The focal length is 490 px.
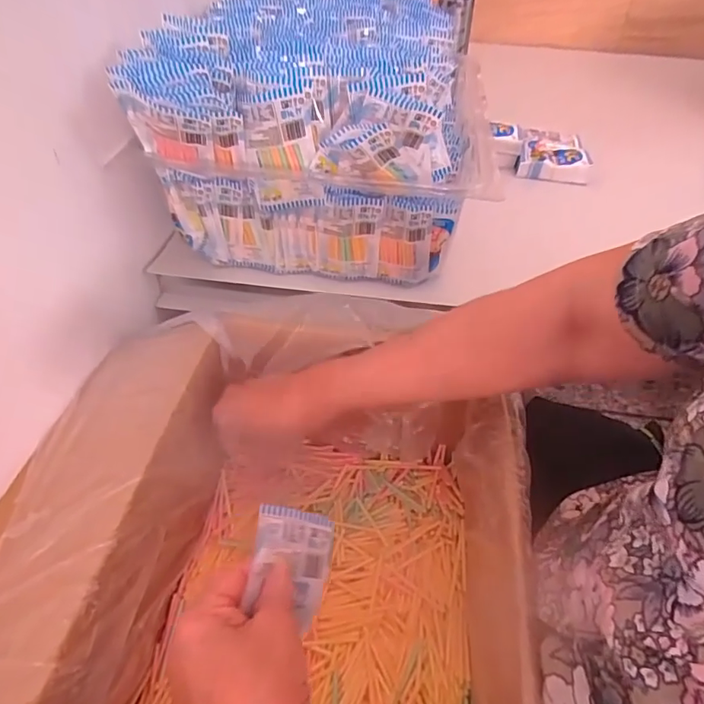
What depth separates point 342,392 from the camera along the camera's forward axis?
0.396 metres

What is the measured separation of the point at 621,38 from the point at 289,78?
134.5 cm

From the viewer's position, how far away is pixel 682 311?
0.252 metres

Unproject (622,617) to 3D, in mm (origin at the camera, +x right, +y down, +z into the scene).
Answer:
(121, 118, 223)

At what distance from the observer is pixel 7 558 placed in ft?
1.048

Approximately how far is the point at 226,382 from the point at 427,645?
0.914ft

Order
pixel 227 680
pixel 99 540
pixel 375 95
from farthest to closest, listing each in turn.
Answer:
pixel 375 95 > pixel 99 540 > pixel 227 680

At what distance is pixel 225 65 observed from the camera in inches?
16.05

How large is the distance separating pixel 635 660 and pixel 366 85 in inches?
16.21

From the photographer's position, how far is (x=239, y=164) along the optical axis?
431 millimetres

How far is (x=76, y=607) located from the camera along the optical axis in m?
0.286

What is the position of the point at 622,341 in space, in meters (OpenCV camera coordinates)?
(0.168, -0.008, 0.301)

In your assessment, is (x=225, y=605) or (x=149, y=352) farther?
(x=149, y=352)

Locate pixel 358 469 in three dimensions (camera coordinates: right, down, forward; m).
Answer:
(0.007, 0.126, 0.546)

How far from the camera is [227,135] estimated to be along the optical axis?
40.4 cm

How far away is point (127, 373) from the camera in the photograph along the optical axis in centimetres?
44.0

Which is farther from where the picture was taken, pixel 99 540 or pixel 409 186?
pixel 409 186

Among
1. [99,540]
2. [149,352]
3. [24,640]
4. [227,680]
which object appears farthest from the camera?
[149,352]

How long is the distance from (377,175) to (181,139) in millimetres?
164

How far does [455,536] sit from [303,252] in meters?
0.321

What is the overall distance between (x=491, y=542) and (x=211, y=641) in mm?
192

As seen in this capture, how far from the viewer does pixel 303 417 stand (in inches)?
15.90
